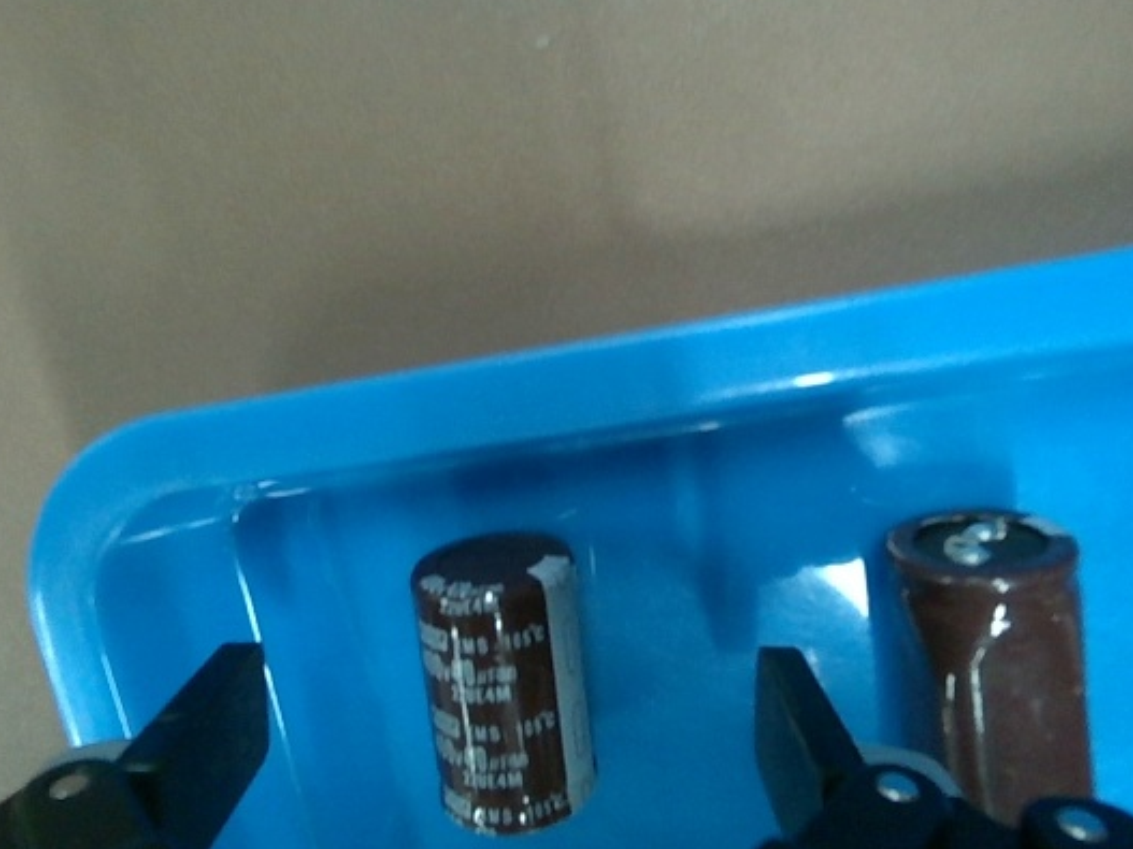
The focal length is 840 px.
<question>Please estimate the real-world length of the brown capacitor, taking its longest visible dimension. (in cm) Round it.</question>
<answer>The physical length of the brown capacitor comes to roughly 5 cm.</answer>
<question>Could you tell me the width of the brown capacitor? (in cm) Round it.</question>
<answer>The breadth of the brown capacitor is about 3 cm.</answer>
